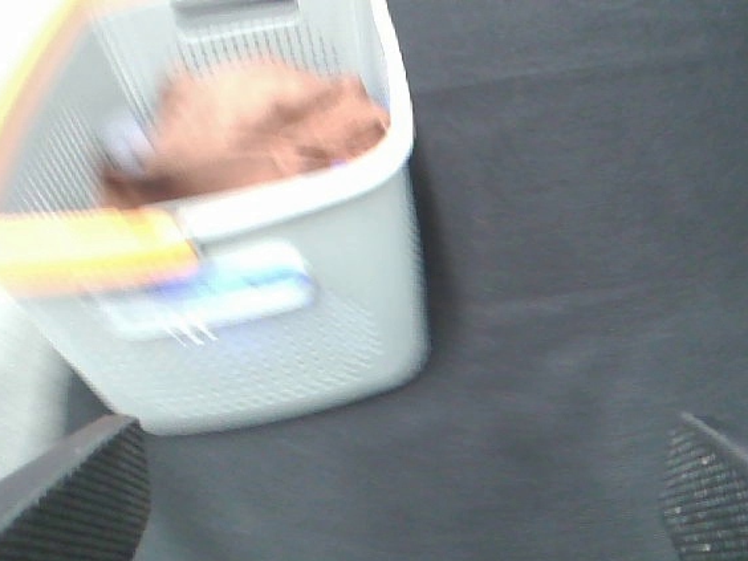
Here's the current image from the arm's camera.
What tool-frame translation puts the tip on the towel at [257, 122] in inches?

left: 4.4, up: 0.5 and forward: 17.0

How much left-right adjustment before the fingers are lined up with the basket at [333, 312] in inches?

left: 1.6

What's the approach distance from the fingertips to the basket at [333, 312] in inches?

10.2

